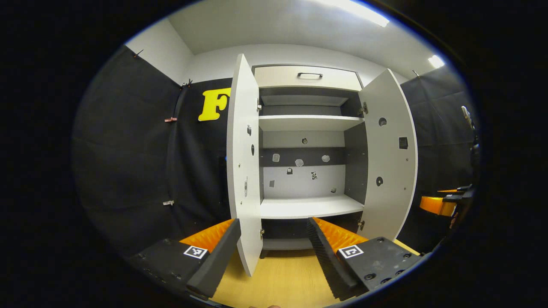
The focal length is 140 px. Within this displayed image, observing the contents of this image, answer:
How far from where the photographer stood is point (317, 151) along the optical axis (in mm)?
790

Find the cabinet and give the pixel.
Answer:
(306, 128)

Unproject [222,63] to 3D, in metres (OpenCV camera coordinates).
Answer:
(-0.503, -1.047, 1.000)

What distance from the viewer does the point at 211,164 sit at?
35.33 inches

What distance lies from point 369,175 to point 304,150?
0.413 m

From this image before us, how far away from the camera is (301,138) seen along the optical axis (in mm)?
798

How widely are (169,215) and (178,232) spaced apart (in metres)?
0.194

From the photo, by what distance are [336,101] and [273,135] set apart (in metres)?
0.444

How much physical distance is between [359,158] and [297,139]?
37.8 centimetres

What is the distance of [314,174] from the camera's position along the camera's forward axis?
2.579ft

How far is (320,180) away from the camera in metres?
0.782

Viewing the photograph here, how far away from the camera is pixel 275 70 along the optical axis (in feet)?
1.718

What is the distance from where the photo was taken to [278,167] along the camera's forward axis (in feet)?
2.619

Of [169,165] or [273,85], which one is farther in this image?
[169,165]

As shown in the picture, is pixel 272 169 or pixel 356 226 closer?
pixel 356 226

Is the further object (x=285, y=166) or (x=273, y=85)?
(x=285, y=166)

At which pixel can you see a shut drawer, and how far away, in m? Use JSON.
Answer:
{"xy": [308, 78], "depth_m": 0.510}

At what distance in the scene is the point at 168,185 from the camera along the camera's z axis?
30.47 inches

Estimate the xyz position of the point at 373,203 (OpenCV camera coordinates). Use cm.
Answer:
(40.6, 21.8, 41.2)
